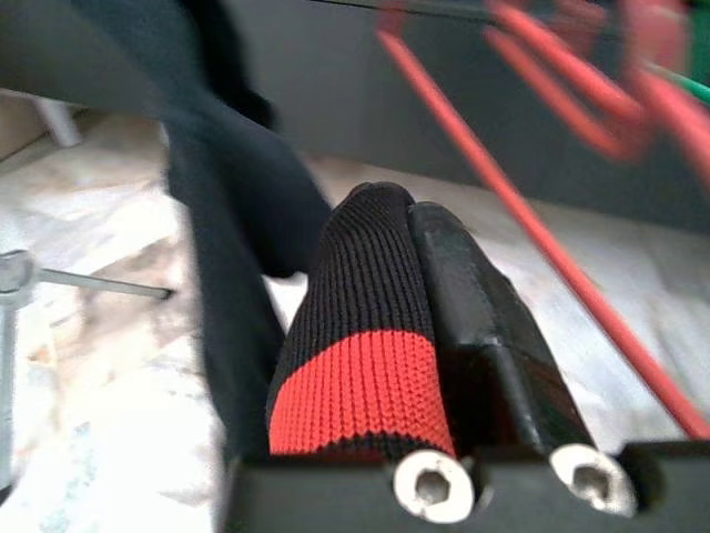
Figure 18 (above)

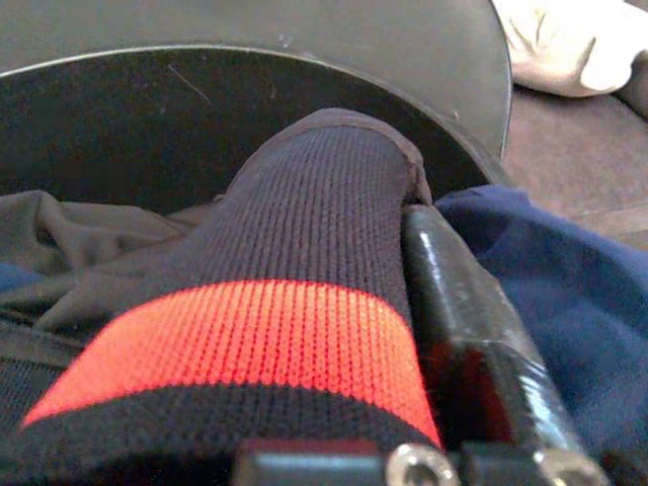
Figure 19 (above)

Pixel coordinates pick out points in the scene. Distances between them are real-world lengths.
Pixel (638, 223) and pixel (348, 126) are 722 mm apart.
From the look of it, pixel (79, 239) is 182 mm from the camera.
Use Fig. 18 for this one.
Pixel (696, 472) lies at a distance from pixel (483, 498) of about 24 mm.
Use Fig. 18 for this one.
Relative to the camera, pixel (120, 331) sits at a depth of 996 mm.
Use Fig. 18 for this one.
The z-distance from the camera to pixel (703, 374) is 851 mm.
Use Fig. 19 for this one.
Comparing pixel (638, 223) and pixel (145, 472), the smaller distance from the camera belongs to pixel (145, 472).
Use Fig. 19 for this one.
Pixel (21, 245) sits 178 mm from the camera.
